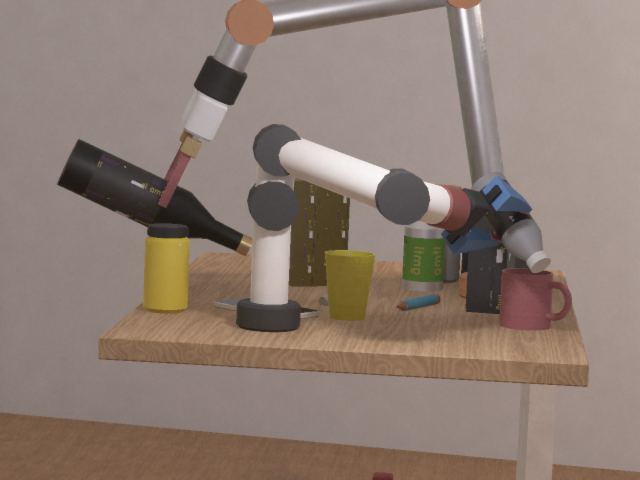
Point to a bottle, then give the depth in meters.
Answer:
(142,196), 2.985 meters

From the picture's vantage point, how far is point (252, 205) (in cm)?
266.4

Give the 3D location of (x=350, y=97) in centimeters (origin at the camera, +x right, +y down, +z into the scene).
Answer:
(9.4, -43.9, 621.4)

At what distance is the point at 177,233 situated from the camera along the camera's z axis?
2793mm

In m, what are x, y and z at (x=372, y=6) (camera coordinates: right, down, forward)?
(0.078, -0.346, 2.989)

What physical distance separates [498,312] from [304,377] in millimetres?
3440

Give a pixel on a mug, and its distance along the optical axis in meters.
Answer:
[530, 299], 2.786 meters

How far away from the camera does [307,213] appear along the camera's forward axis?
3.124 meters

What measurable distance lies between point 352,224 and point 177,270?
3.470 m

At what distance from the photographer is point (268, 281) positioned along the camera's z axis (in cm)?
268.8

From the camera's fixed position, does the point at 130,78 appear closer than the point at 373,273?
No

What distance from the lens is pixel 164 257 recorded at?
2.790 metres

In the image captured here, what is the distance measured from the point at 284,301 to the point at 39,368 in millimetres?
3957

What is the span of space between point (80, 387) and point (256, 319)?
12.873 ft

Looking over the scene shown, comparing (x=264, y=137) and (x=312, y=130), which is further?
(x=312, y=130)

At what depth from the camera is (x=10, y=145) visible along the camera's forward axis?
6497mm

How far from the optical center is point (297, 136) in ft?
8.721

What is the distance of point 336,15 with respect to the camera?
298.1 centimetres

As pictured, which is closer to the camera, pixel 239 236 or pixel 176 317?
pixel 176 317
